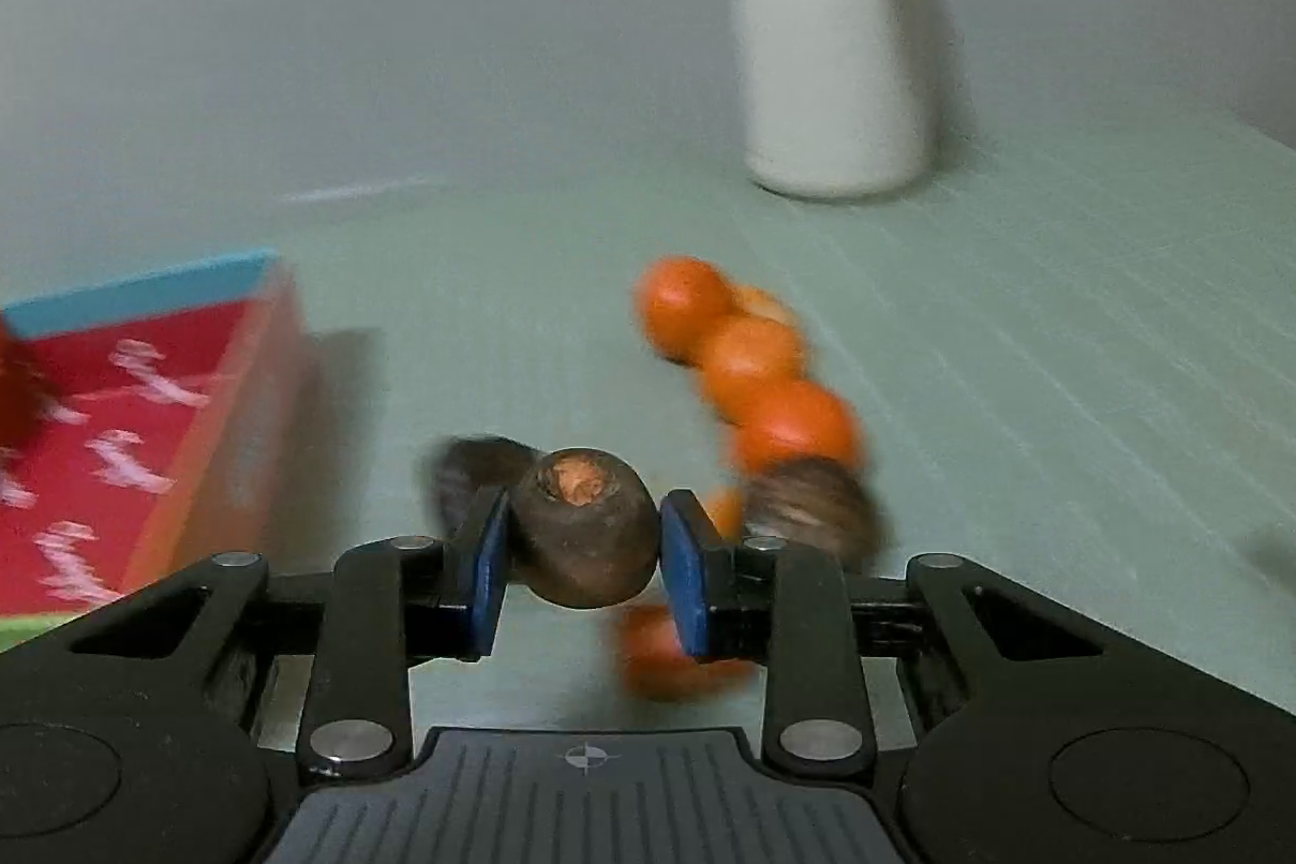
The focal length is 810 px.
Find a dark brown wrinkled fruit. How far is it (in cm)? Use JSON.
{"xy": [584, 516], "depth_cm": 13.0}
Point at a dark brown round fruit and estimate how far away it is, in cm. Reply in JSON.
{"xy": [482, 463], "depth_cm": 24.0}
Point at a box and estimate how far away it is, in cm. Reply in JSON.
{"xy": [95, 438], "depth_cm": 32.7}
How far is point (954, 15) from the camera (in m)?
0.588
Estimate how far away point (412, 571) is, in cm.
10.2
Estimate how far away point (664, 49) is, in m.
0.595
